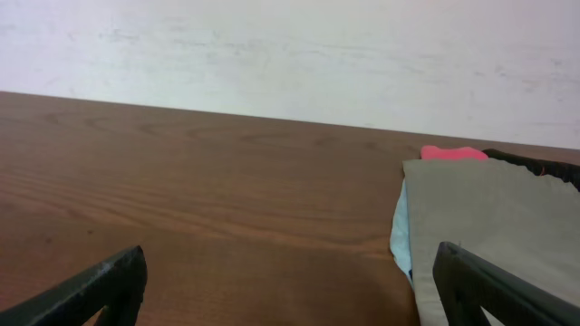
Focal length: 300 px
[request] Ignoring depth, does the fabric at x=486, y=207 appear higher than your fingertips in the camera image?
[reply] yes
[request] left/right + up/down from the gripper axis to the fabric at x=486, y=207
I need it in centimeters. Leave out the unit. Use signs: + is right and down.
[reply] +25, +13
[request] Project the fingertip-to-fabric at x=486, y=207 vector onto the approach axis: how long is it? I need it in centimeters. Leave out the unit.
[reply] 24
